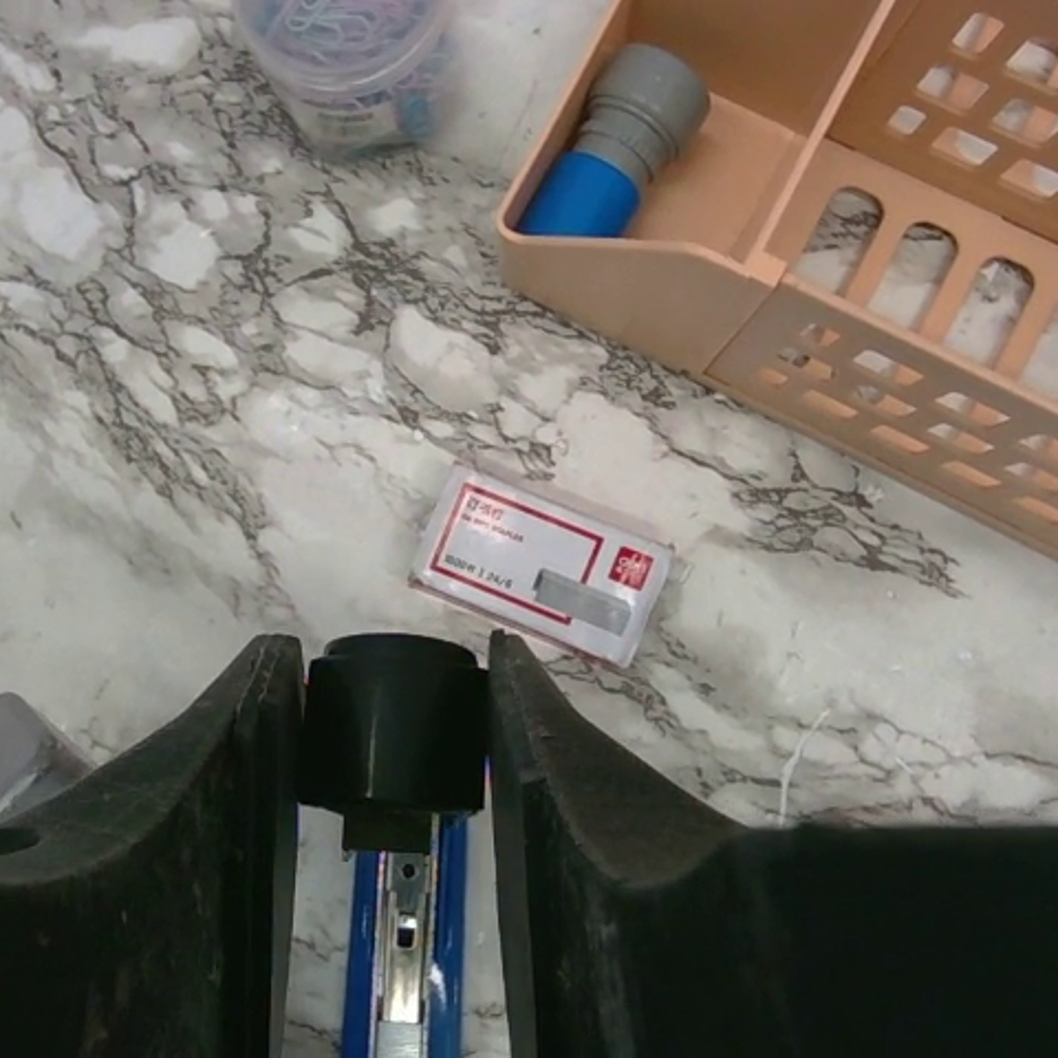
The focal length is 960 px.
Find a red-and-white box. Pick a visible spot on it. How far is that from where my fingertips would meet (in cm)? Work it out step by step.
Where the fingertips would meet: pixel (395, 656), depth: about 14.9 cm
Red-and-white box: pixel (530, 560), depth: about 27.2 cm
Ahead = object depth - fingertip depth = 27.2 - 14.9 = 12.3 cm
Right of the fingertips: about 3.4 cm
Down from the fingertips: about -1.1 cm
Straight-line distance = sqrt(ahead^2 + right^2 + down^2) = sqrt(12.3^2 + 3.4^2 + (-1.1)^2) = 12.8 cm
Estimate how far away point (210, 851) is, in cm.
9.2
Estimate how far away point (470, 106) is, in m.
0.298
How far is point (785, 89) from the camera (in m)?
0.268
